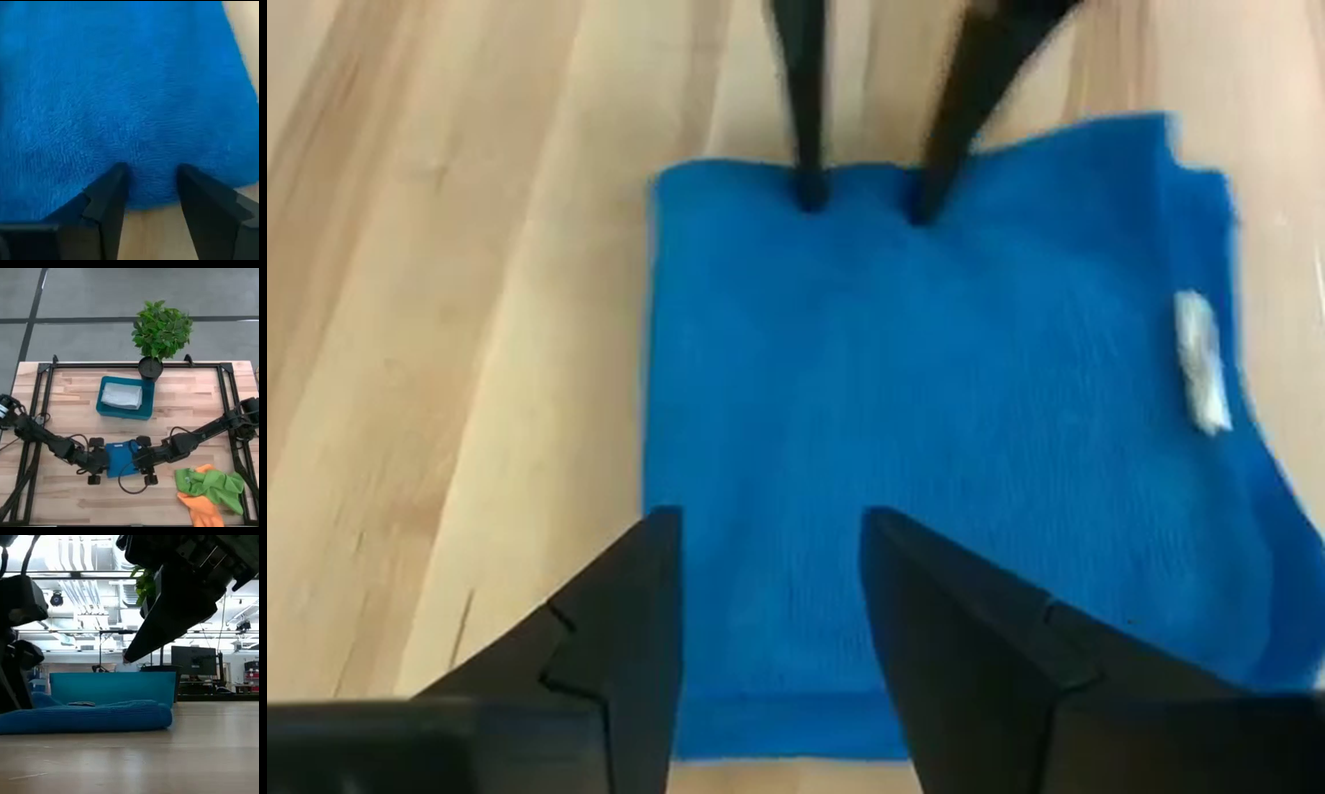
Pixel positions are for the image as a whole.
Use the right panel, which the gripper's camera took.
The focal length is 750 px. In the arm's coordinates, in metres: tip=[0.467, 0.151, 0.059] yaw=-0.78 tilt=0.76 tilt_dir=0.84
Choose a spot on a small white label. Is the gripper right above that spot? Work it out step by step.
Small white label: pixel (1202, 363)
Going straight down, the gripper lands at: (778, 607)
Error right in the image ≈ 0.106 m
Error up in the image ≈ 0.057 m
Image right, in the arm's axes = (cos(yaw), sin(yaw)) = (cos(-0.78), sin(-0.78)) = (0.711, -0.703)
Image up, in the arm's axes = (-sin(yaw), cos(yaw)) = (0.703, 0.711)
Move = error right * image right + error up * image up = 0.106 * (0.711, -0.703) + 0.057 * (0.703, 0.711) = (0.115, -0.034) m
Goal = tip + move = (0.467, 0.151) + (0.115, -0.034) = (0.582, 0.117) m
Distance to move = sqrt(0.115^2 + (-0.034)^2) = 0.120 m
Lined up (within 0.02 m)? 0.120 >= 0.02, so no
